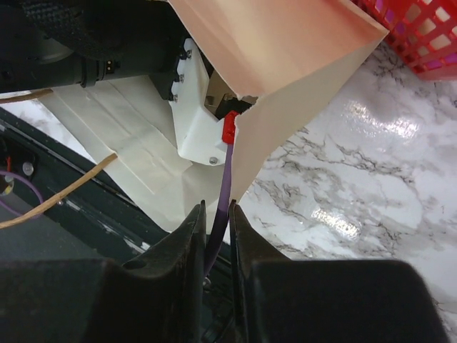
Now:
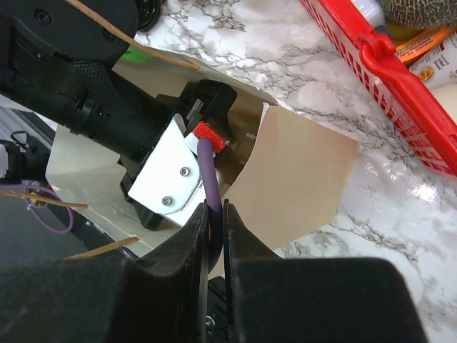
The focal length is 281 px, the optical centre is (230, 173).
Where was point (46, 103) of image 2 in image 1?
moved
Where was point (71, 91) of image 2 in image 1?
moved
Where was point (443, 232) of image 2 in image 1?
[439, 147]
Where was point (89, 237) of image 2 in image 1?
[65, 216]
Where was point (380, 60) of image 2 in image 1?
out of view
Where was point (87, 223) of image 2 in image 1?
[60, 203]
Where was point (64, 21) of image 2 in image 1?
out of view
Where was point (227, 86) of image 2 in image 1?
moved
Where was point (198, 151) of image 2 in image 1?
moved
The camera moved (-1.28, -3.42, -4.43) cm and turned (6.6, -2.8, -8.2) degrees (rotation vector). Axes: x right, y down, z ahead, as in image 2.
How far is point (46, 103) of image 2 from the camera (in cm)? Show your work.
Same point in image 1: it moved, so can't triangulate
Depth by eye ≈ 18.6 cm
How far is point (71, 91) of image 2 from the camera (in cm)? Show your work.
Same point in image 1: it moved, so can't triangulate
Depth by eye ≈ 17.9 cm
